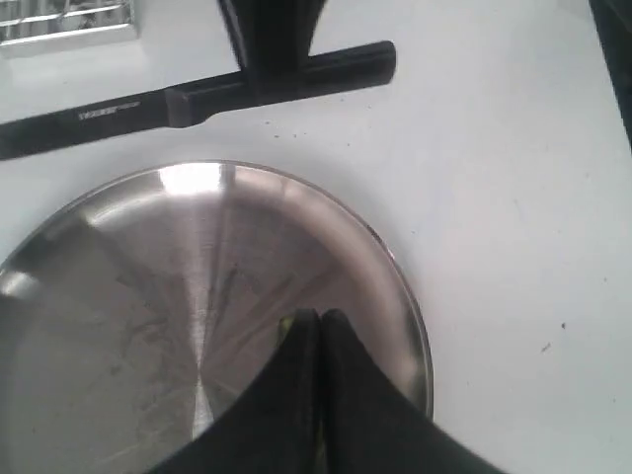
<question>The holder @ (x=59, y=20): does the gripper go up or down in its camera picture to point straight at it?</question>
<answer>Up.</answer>
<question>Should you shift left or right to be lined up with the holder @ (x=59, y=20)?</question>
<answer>Left.</answer>
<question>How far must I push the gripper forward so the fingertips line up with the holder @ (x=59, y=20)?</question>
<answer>About 30.2 centimeters.</answer>
